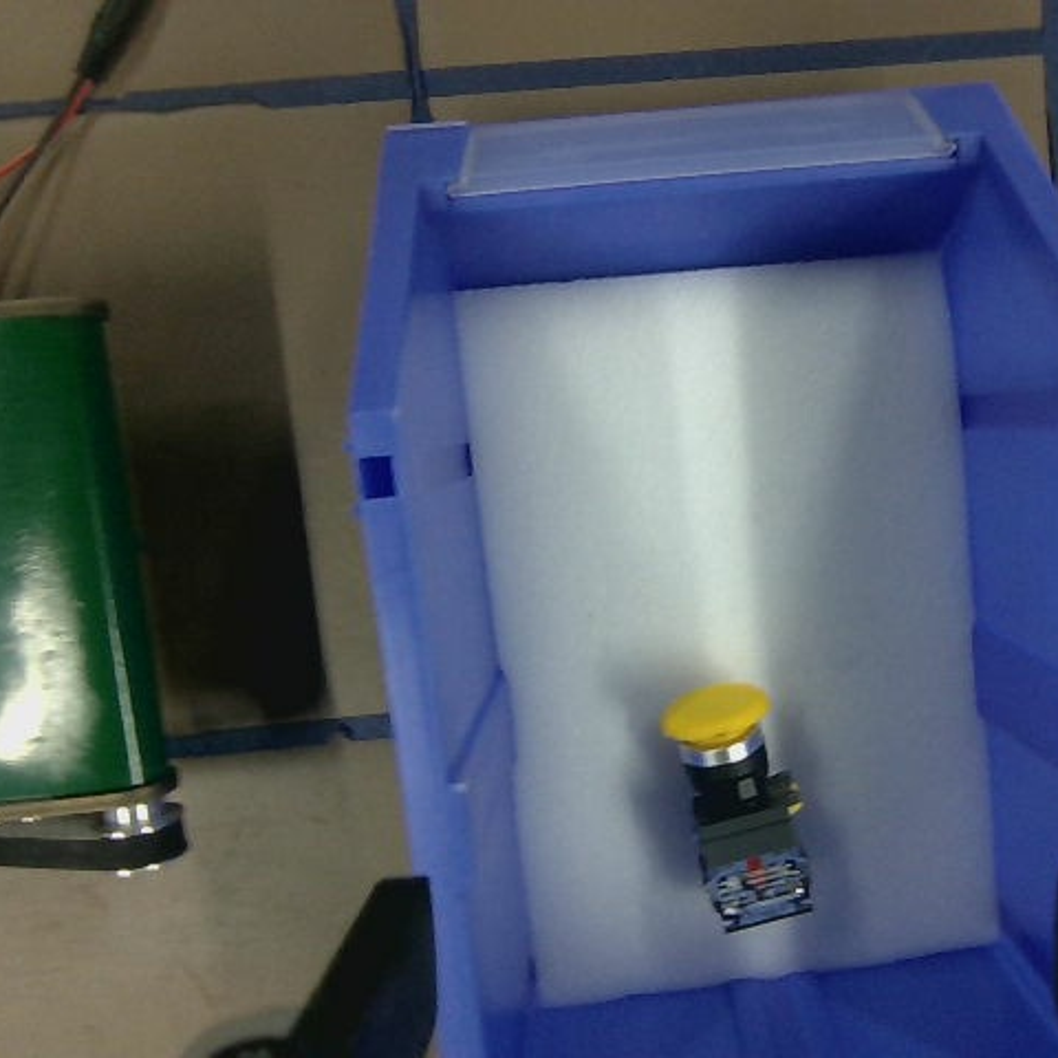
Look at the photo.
the yellow-capped button width: 3.5 cm
